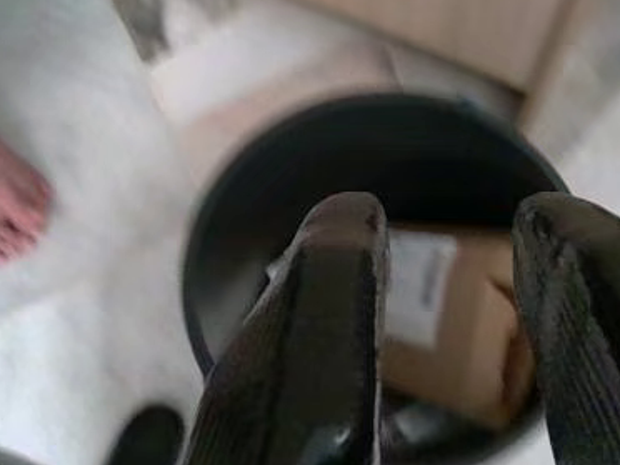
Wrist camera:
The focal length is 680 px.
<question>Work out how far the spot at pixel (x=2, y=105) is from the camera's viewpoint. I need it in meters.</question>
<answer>Its depth is about 0.883 m.</answer>
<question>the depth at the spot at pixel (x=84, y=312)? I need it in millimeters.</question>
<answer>Depth: 778 mm.</answer>
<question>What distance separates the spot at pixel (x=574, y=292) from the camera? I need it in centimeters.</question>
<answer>It's 7.1 cm away.</answer>
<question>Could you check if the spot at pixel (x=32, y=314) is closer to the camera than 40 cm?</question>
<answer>No</answer>
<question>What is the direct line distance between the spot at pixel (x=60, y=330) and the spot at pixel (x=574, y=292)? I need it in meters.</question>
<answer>I get 0.773 m.</answer>
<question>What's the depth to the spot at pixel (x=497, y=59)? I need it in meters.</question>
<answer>Looks like 0.714 m.</answer>
